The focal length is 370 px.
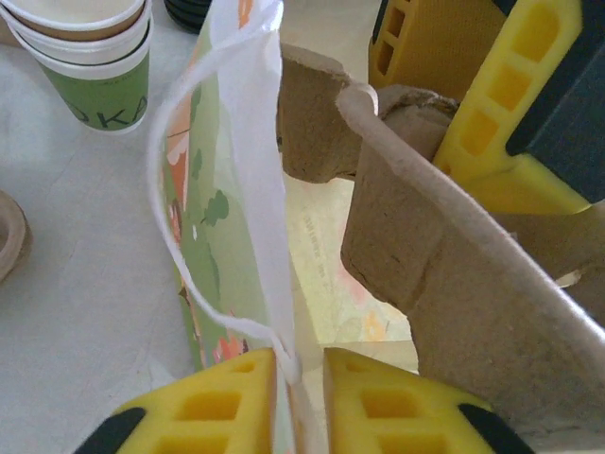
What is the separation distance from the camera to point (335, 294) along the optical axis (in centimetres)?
35.0

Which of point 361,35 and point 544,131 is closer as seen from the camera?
point 544,131

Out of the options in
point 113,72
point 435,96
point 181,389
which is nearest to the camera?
point 181,389

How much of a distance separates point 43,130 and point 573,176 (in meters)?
0.381

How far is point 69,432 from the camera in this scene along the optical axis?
0.885 feet

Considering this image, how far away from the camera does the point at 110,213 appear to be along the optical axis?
321 mm

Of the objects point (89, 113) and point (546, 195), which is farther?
point (89, 113)

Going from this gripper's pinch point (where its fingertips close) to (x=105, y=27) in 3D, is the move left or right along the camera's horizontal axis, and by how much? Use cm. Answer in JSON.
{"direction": "left", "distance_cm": 11.3}

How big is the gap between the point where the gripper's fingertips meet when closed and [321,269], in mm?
261

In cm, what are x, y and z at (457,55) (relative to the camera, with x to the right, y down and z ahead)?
(5.5, -5.9, 12.6)

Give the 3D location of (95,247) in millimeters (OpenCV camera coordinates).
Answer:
(-169, 16, 310)

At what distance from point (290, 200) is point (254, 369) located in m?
0.294

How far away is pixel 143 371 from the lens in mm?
295

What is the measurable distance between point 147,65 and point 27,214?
15.6 cm

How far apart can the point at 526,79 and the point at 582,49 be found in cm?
1.1

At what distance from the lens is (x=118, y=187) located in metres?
0.329

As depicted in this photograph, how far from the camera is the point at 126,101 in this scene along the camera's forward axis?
11.57 inches

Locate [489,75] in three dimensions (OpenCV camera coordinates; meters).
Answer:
(0.045, -0.036, 0.086)

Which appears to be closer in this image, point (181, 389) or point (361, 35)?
point (181, 389)

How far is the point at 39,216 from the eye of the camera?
11.97 inches

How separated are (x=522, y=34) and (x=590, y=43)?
0.050 ft

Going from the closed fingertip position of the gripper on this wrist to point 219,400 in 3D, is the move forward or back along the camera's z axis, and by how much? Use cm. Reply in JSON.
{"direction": "back", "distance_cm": 2.3}

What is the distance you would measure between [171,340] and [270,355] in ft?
0.827

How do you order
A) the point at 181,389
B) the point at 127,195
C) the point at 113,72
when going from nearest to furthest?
the point at 181,389 < the point at 113,72 < the point at 127,195

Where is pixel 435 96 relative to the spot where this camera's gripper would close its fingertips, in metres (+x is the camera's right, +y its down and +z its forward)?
(0.041, -0.075, 0.018)

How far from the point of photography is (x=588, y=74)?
68 mm

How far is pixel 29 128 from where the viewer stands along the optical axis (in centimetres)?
32.1
